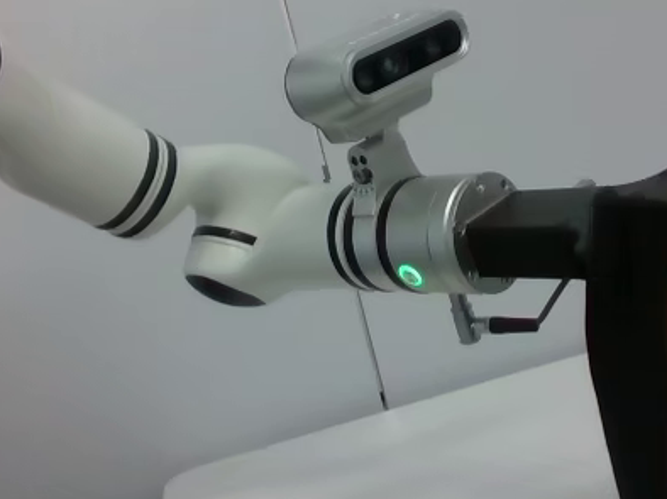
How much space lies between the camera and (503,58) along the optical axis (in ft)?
2.739

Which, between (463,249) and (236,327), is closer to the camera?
(463,249)

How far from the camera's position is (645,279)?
0.338m

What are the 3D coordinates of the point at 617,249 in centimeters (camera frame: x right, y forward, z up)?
(9.8, 35.0, 0.0)

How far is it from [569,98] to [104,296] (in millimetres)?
412

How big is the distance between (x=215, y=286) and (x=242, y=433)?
1.023 feet

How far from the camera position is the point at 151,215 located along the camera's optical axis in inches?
21.02

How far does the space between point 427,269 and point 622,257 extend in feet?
0.435

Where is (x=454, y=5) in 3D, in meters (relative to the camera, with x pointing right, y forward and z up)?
(0.099, 0.826, 0.199)

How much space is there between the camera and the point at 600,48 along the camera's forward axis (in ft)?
2.760

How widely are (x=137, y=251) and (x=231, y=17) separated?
0.654 ft

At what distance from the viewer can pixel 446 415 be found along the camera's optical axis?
0.792 meters

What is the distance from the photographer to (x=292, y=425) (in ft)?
2.795

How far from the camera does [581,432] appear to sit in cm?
68.3

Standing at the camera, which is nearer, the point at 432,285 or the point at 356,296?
the point at 432,285

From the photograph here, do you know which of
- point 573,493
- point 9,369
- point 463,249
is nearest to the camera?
point 463,249

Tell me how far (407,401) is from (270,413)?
0.115 metres

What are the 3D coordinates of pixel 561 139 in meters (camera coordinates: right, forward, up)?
(0.191, 0.848, 0.092)

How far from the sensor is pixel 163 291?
0.829 metres

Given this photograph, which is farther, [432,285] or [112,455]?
[112,455]

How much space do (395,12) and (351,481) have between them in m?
0.371

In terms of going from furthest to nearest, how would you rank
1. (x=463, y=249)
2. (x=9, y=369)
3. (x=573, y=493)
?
1. (x=9, y=369)
2. (x=573, y=493)
3. (x=463, y=249)

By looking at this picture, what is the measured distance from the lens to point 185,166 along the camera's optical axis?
540mm
